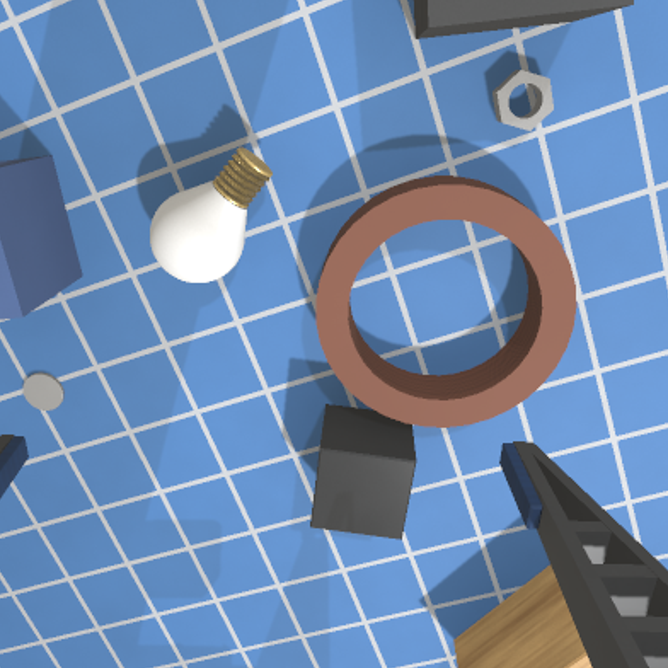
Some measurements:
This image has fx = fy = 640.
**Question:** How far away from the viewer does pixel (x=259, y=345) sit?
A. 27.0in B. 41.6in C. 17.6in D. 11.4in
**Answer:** D

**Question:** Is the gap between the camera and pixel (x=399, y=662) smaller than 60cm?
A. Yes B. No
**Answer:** A

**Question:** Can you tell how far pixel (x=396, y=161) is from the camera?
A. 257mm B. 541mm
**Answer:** A

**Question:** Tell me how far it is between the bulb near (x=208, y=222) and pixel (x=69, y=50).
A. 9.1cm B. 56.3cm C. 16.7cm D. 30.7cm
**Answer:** A

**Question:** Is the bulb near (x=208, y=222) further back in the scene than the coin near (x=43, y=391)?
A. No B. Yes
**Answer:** A

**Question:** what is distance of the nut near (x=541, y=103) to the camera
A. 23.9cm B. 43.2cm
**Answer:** A

